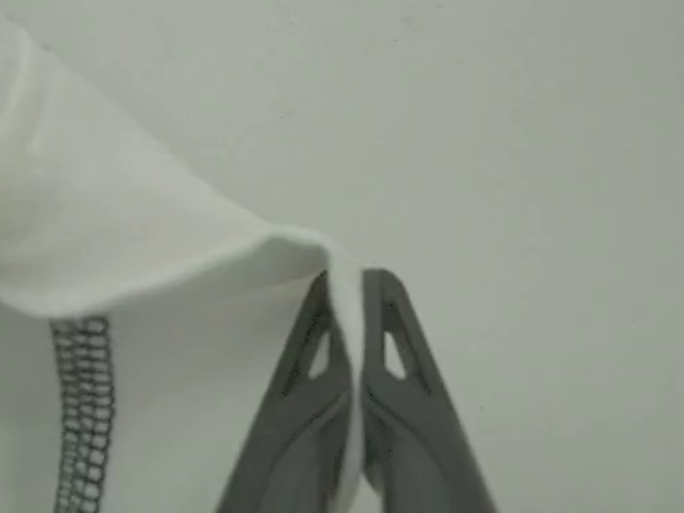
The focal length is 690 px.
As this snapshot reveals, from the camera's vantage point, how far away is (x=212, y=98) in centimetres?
18.3

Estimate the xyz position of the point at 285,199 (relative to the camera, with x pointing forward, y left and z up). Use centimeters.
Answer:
(19.0, 1.6, 1.6)

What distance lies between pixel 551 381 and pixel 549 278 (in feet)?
0.103

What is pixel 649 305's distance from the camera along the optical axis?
189 millimetres

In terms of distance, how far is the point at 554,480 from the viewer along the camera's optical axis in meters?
0.209

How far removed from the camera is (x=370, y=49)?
0.573 ft

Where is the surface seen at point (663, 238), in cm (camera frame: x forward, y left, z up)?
(18.3, -8.6, 0.5)

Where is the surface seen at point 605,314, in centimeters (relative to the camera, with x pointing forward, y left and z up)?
(19.1, -7.3, -1.6)

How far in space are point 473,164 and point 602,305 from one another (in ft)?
0.176

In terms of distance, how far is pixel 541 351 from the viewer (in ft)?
0.644

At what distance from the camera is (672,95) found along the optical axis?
0.560 ft

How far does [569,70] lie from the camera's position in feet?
0.562

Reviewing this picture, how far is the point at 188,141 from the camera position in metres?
0.188

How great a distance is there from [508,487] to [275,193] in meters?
0.112

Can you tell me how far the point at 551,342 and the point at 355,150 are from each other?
7.7 centimetres

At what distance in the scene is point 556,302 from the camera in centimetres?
19.1
